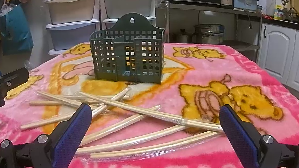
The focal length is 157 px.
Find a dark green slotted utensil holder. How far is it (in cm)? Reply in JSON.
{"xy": [129, 53], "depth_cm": 35.6}
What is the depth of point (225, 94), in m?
0.311
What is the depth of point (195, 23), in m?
1.510
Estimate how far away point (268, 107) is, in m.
0.245
